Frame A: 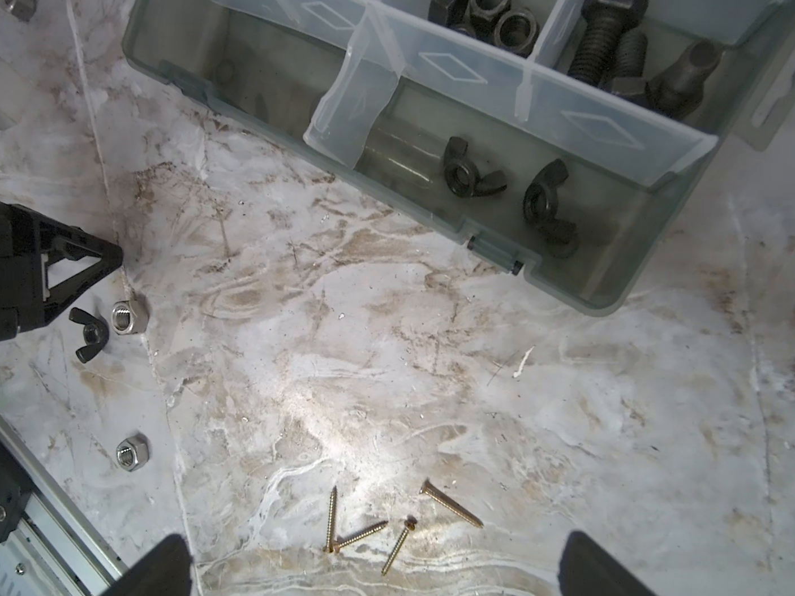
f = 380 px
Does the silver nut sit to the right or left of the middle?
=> left
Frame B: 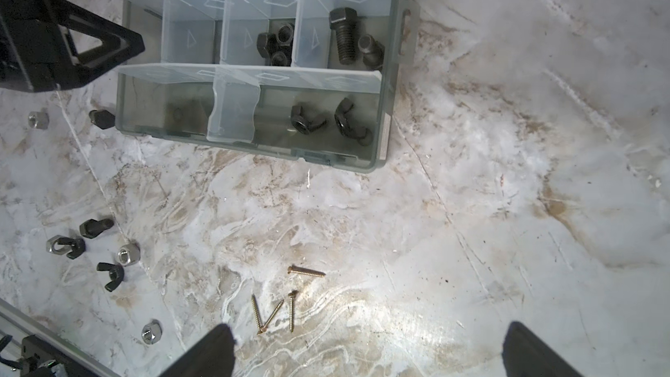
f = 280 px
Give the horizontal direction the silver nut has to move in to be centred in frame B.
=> right
